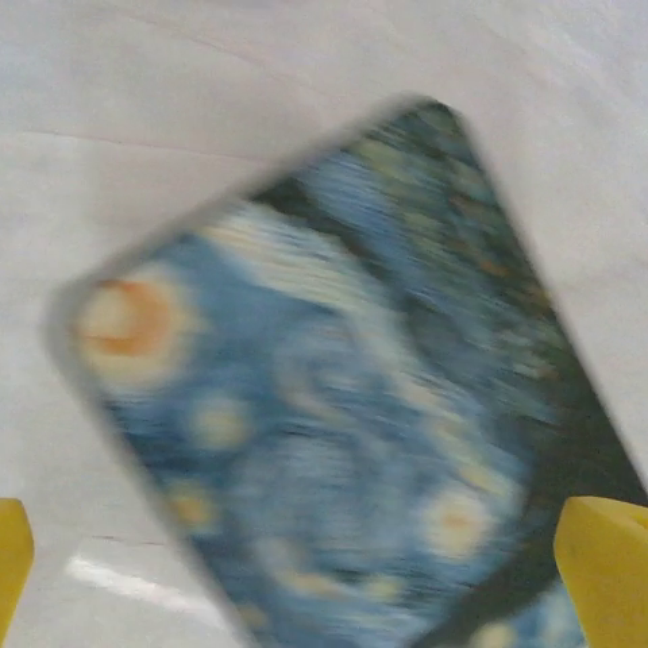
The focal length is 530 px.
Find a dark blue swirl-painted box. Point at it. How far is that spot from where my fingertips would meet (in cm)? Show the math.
Where the fingertips would meet: pixel (293, 526), depth ≈ 9.3 cm
Dark blue swirl-painted box: pixel (338, 371), depth ≈ 14.8 cm
Forward = object depth - fingertip depth = 14.8 - 9.3 = 5.5 cm
Right of the fingertips ≈ 1.3 cm
Down from the fingertips ≈ -2.2 cm
Distance = √(forward² + right² + down²) = √(5.5² + 1.3² + (-2.2)²) = 6.1 cm
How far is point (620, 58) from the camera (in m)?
0.234
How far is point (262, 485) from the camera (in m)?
0.147
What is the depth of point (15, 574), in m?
0.089
